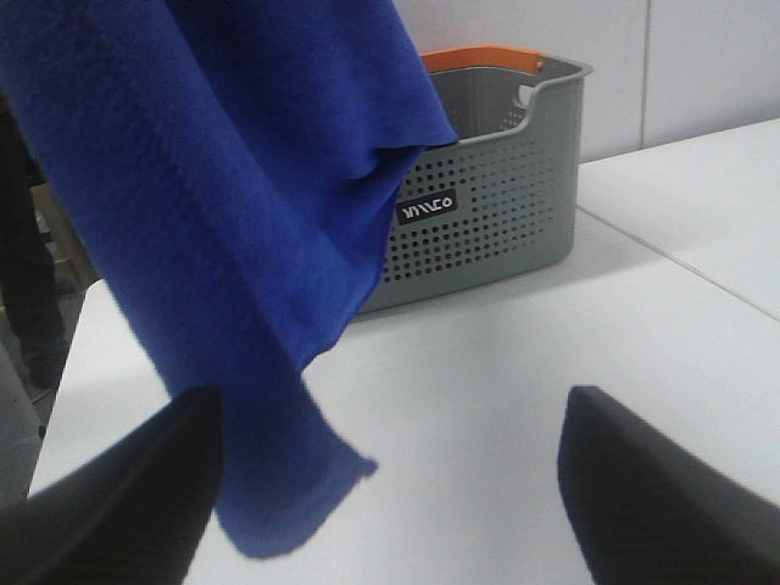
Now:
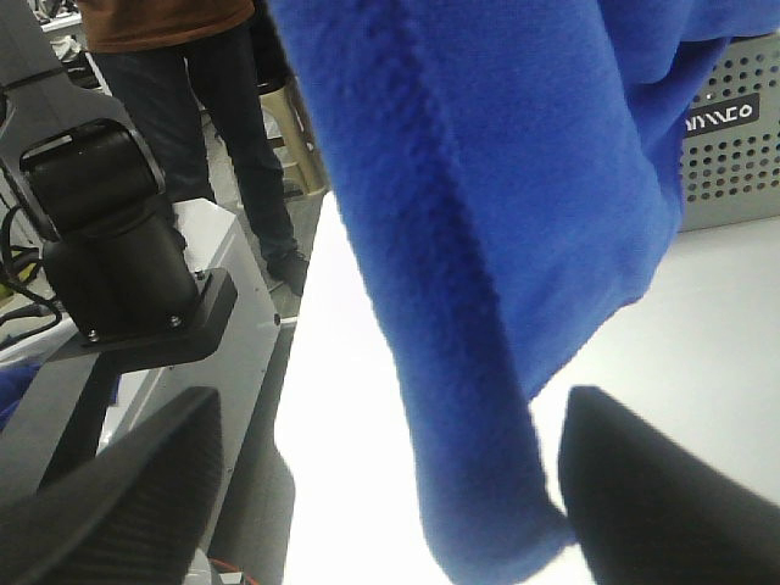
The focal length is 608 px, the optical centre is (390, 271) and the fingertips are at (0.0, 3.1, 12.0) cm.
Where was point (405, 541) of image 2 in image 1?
out of view
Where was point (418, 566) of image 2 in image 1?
out of view
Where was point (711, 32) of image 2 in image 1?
[397, 142]
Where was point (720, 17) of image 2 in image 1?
[398, 132]
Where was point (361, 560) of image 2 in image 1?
out of view
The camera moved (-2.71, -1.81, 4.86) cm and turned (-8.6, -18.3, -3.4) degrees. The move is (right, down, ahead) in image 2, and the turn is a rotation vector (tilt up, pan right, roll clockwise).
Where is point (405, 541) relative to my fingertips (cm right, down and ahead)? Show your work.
Same point in image 1: out of view, so can't triangulate
Depth ≈ 32.7 cm
Right of the camera = (x - centre x) * depth / focal length = (405 - 390) * 32.7 / 608 = 0.8 cm
Down from the camera = (y - centre y) * depth / focal length = (541 - 271) * 32.7 / 608 = 14.5 cm
From the fingertips = (right, down, depth) - fingertips = (0.8, 14.5, 32.7) - (0.0, 3.1, 12.0) = (0.8, 11.4, 20.7) cm
If I closed now, would that point be between the fingertips? no
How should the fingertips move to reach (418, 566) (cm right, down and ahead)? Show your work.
Same point in image 1: out of view, so can't triangulate
Depth ≈ 31.4 cm
Right of the camera = (x - centre x) * depth / focal length = (418 - 390) * 31.4 / 608 = 1.4 cm
Down from the camera = (y - centre y) * depth / focal length = (566 - 271) * 31.4 / 608 = 15.2 cm
From the fingertips = (right, down, depth) - fingertips = (1.4, 15.2, 31.4) - (0.0, 3.1, 12.0) = (1.4, 12.1, 19.4) cm
If I closed now, would that point be between the fingertips? no
